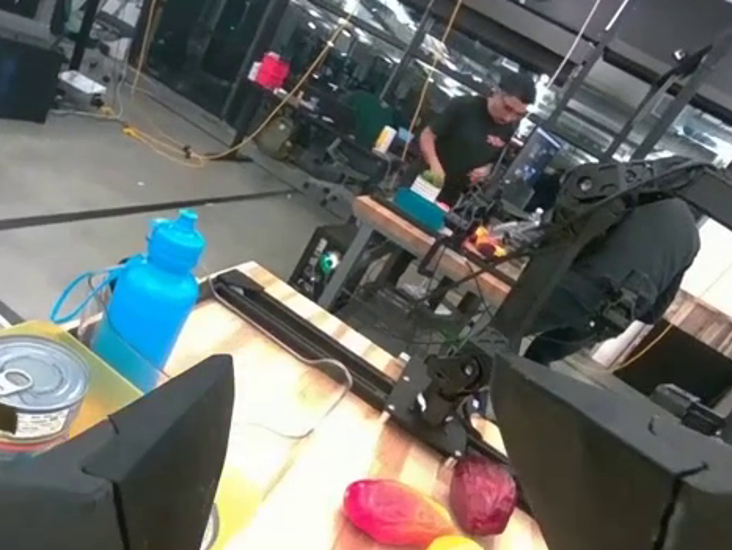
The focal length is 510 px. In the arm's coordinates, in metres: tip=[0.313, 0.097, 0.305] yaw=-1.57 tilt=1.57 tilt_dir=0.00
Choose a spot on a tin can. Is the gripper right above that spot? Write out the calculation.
Tin can: pixel (13, 412)
Where the gripper would land: below the image
Offset right in the image ≈ -0.137 m
Offset up in the image ≈ 0.205 m
Image right, in the arm's axes = (cos(yaw), sin(yaw)) = (cos(-1.57), sin(-1.57)) = (0.001, -1.000)
Image up, in the arm's axes = (-sin(yaw), cos(yaw)) = (1.000, 0.001)
Move = offset right × image right + offset up × image up = -0.137 × (0.001, -1.000) + 0.205 × (1.000, 0.001) = (0.205, 0.137) m
New position = tip + move = (0.313, 0.097) + (0.205, 0.137) = (0.518, 0.234) m
Distance to move = √(0.205² + 0.137²) = 0.247 m
Lined up (within 0.02 m)? 0.247 ≥ 0.02, so no
